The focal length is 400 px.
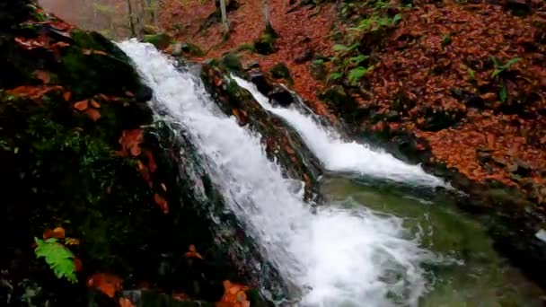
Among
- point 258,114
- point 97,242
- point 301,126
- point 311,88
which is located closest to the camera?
point 97,242

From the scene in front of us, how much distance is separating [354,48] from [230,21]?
8.86 m

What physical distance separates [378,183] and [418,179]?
2.71 ft

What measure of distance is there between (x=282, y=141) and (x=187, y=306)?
4.91 meters

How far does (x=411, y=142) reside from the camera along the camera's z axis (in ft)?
28.6

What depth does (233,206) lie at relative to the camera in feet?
15.9

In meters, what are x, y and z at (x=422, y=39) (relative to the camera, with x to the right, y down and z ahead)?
(3.78, -2.90, 10.16)

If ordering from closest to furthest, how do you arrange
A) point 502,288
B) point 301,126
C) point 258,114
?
point 502,288 → point 258,114 → point 301,126

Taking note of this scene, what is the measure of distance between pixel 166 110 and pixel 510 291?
4.62 meters

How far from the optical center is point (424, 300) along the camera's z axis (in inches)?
183

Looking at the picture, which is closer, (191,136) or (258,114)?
(191,136)

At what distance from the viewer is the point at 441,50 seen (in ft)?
31.7

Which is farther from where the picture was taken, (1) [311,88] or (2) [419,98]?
(1) [311,88]

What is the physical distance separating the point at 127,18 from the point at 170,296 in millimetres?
22163

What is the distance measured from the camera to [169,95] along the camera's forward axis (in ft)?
19.3

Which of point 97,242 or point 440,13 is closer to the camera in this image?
point 97,242

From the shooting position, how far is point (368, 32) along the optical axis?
36.0ft

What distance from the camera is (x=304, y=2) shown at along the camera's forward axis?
1611cm

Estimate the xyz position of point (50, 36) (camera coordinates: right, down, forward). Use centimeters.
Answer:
(-233, -123, 421)

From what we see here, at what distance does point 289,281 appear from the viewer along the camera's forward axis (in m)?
4.67

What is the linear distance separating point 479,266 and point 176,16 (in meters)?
20.6

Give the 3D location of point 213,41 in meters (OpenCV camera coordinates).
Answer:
(-2.66, -4.98, 17.88)

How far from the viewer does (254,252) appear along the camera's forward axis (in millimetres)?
4516
